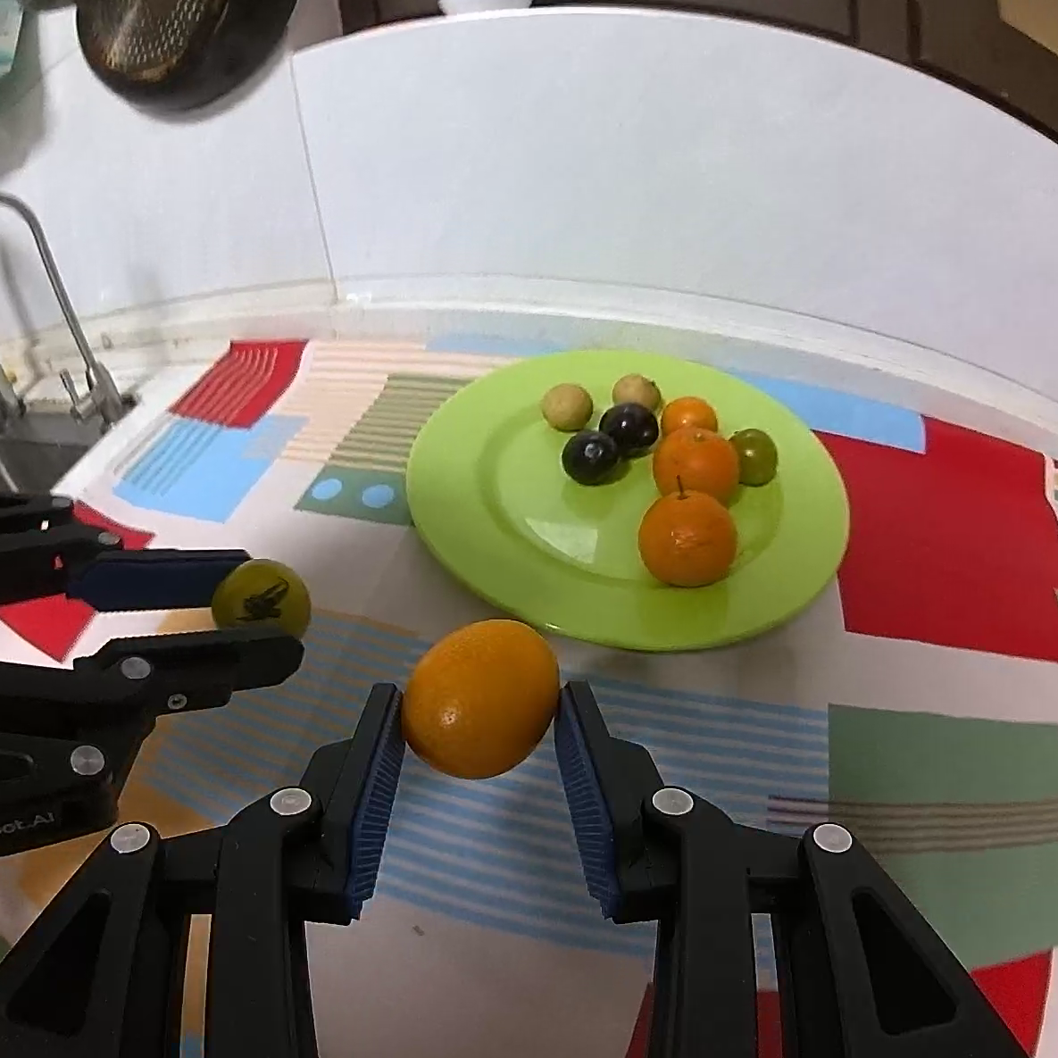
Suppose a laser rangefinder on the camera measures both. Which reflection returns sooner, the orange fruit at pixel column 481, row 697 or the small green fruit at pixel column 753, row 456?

The orange fruit.

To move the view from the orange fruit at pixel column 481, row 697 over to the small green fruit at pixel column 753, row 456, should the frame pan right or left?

Right.

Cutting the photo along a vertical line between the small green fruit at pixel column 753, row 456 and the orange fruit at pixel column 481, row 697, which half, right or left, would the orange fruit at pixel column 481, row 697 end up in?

Left.

